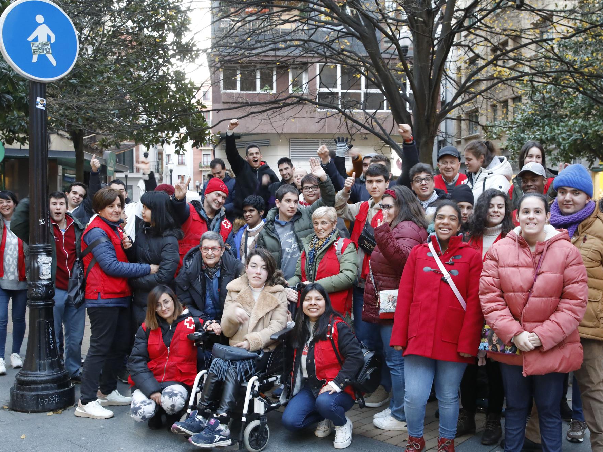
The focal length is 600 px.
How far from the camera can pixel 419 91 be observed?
922 cm

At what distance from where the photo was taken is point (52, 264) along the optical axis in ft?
19.0

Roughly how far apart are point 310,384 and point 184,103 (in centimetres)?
834

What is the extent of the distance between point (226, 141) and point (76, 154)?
788 centimetres

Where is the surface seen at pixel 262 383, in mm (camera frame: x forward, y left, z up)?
(4896, 319, -1287)

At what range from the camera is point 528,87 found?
1654 cm

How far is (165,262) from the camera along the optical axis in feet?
18.7

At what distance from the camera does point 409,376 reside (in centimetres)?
437

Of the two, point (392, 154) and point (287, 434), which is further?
point (392, 154)

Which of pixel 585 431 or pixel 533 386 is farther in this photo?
pixel 585 431

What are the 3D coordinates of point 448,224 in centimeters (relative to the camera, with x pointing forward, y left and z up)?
(439, -108, 1)

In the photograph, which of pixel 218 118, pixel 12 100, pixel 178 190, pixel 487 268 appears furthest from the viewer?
pixel 218 118

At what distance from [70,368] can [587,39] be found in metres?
12.8

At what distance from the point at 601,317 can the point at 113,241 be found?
419 cm

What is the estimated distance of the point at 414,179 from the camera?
575 centimetres

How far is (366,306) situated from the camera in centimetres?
520

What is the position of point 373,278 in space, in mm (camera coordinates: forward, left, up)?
(5171, -623, -458)

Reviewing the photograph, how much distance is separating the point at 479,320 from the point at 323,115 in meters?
22.2

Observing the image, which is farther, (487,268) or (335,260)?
(335,260)

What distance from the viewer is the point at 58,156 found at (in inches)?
899

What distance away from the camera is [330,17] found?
937cm

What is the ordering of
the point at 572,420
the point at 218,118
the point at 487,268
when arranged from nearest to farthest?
the point at 487,268 < the point at 572,420 < the point at 218,118

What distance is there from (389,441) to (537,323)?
65.5 inches
